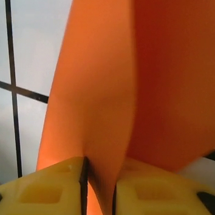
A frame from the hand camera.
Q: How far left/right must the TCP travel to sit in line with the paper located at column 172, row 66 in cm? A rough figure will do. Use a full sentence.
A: Relative to the jaws, the side-to-side position of the paper located at column 172, row 66 is 2 cm right.
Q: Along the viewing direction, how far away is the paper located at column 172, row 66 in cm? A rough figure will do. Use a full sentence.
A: From where the picture was taken, the paper located at column 172, row 66 is about 7 cm away.
